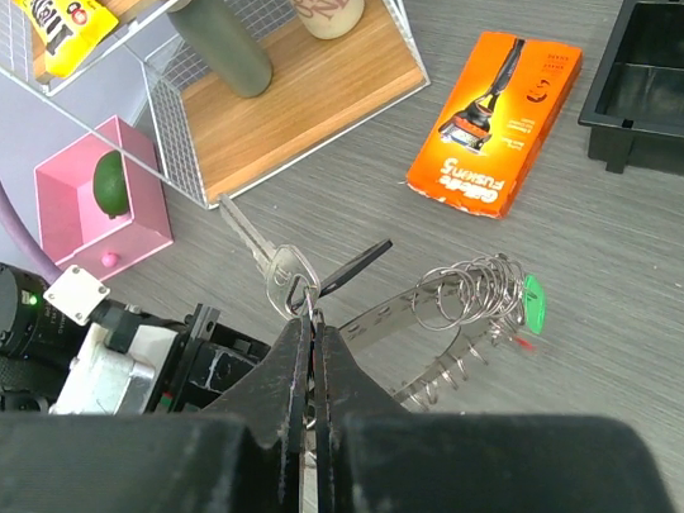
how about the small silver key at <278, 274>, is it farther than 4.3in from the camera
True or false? True
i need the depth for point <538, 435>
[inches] Roughly 1.3in from the viewpoint.
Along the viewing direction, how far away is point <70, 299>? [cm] Depth: 19.3cm.
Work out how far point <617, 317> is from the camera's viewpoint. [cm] The depth is 41.9cm.
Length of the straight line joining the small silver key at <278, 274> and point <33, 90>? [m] Best guess: 0.366m.
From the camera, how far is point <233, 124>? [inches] The depth is 24.6in.
